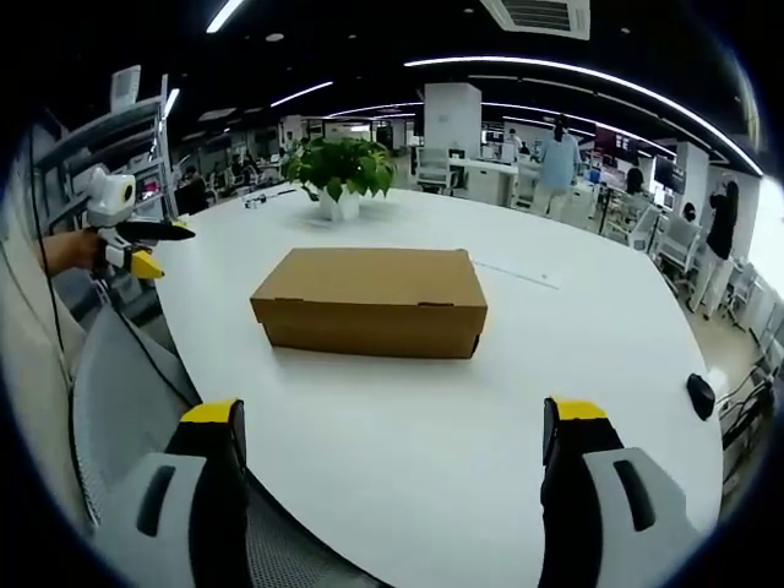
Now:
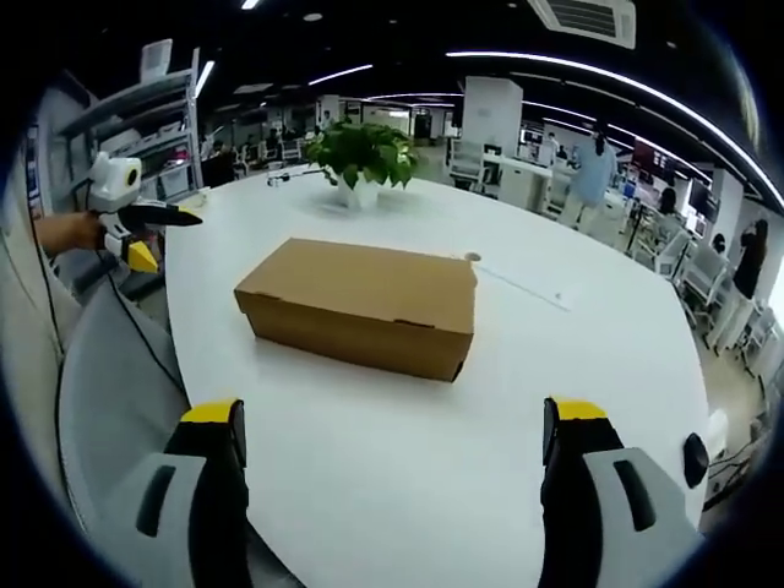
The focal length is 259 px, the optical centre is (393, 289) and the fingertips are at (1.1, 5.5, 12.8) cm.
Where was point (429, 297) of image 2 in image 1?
[440, 282]
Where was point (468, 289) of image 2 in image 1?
[471, 272]
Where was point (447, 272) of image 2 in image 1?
[449, 261]
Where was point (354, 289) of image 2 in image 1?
[371, 284]
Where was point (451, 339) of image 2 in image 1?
[468, 314]
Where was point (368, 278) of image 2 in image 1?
[380, 273]
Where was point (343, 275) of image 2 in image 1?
[357, 273]
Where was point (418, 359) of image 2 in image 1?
[436, 340]
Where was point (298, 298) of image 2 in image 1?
[318, 297]
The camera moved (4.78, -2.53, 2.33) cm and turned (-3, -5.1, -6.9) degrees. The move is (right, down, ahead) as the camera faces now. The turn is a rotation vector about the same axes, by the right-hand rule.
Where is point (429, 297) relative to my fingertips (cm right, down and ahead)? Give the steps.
Same point in image 1: (440, 282)
Lens distortion: small
With the camera's turn undone = (440, 282) rotated by (3, 5.1, 6.9) degrees = (466, 275)
Parallax in x = 466 - 429 = 37 px
Pixels from centre = 466 - 393 = 73 px
Depth = (focal length * move right - pixels from centre * move ahead) / parallax = (259 * 4.78 - 73 * 2.33) / 37 = (1238.02 - 170.09) / 37 = 1067.93 / 37 = 28.9 cm
Right of the camera = (x - centre x) * depth / focal length = (429 - 393) * 28.9 / 259 = 4.0 cm
Down from the camera = (y - centre y) * depth / focal length = (297 - 289) * 28.9 / 259 = 0.9 cm
From the fingertips = (right, down, depth) - fingertips = (4.0, 0.9, 28.9) - (1.1, 5.5, 12.8) = (2.9, -4.6, 16.1) cm
Between the fingers? no
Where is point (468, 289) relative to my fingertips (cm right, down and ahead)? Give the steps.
Same point in image 1: (471, 272)
Lens distortion: small
With the camera's turn undone = (471, 272) rotated by (3, 5.1, 6.9) degrees = (500, 269)
Parallax in x = 500 - 468 = 32 px
Pixels from centre = 500 - 393 = 107 px
Depth = (focal length * move right - pixels from centre * move ahead) / parallax = (259 * 4.78 - 107 * 2.33) / 32 = (1238.02 - 249.31) / 32 = 988.71 / 32 = 30.9 cm
Right of the camera ~ 9.3 cm
Down from the camera ~ 0.1 cm
From the fingertips = (right, down, depth) - fingertips = (9.3, 0.1, 30.9) - (1.1, 5.5, 12.8) = (8.2, -5.4, 18.1) cm
Between the fingers? no
